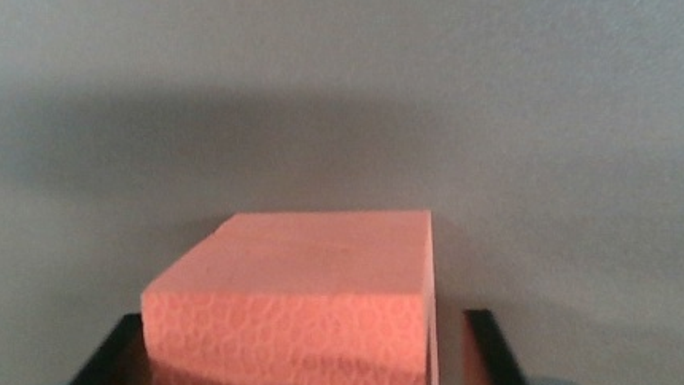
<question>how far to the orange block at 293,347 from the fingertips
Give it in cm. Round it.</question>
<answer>Something like 5 cm.</answer>
